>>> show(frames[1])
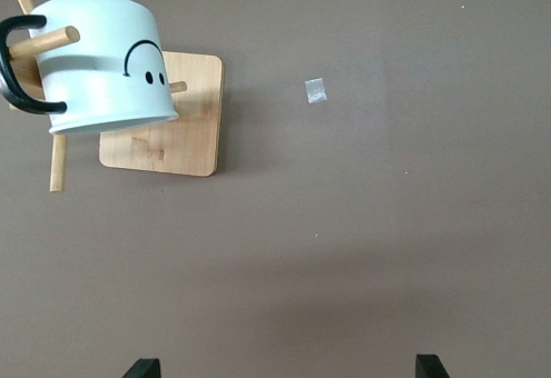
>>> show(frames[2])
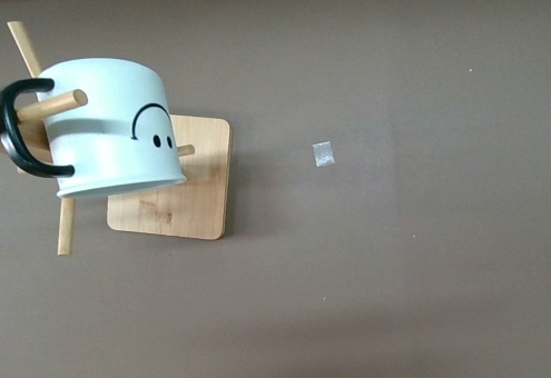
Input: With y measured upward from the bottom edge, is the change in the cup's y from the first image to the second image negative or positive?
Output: negative
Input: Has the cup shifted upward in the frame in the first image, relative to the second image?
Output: yes
